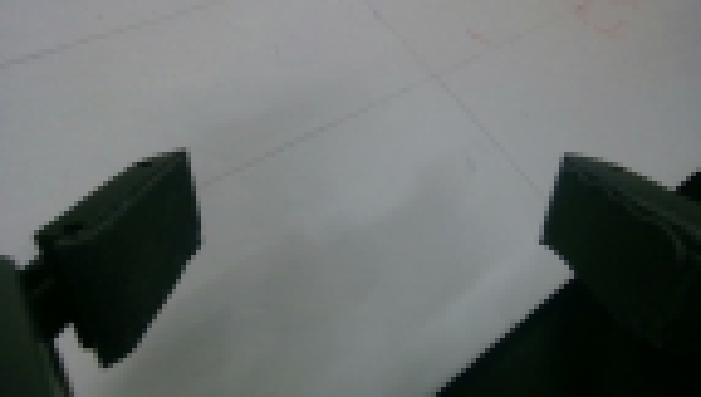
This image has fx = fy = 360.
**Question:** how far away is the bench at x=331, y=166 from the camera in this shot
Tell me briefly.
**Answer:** 150 mm from the camera.

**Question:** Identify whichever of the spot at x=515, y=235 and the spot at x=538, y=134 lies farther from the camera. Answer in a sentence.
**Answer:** The farther one is the spot at x=538, y=134.

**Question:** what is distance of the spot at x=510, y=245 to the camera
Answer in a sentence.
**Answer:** It's roughly 145 mm from the lens.

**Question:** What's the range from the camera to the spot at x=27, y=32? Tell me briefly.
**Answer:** Close to 158 mm.

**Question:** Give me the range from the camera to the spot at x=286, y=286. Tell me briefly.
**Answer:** 126 mm from the camera.

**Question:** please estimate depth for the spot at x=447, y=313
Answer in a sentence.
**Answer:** It's roughly 130 mm from the lens.

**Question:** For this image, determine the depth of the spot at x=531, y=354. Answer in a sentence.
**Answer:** It's roughly 128 mm from the lens.

